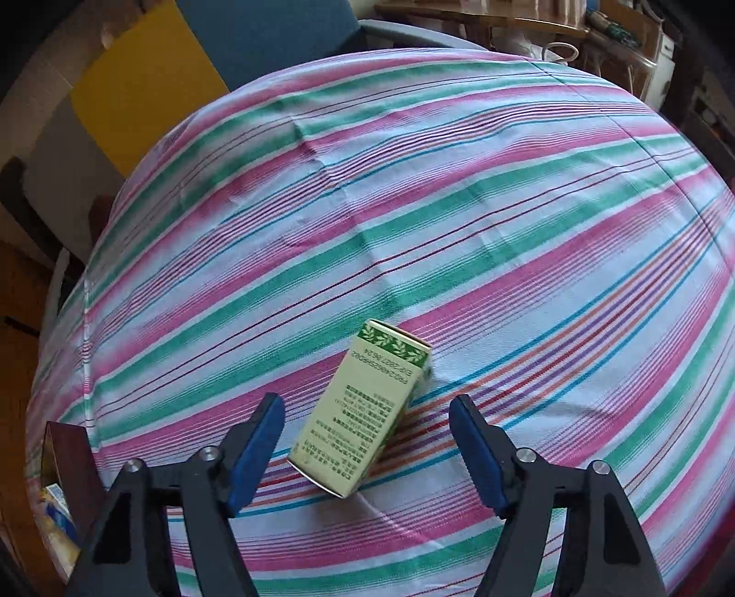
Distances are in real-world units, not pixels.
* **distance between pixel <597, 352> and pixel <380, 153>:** 0.199 m
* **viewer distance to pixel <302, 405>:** 0.144 m
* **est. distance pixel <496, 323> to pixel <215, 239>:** 0.210 m
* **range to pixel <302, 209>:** 0.188 m
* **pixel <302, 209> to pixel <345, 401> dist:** 0.142 m
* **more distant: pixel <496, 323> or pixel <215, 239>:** pixel <215, 239>
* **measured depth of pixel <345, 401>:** 0.109 m
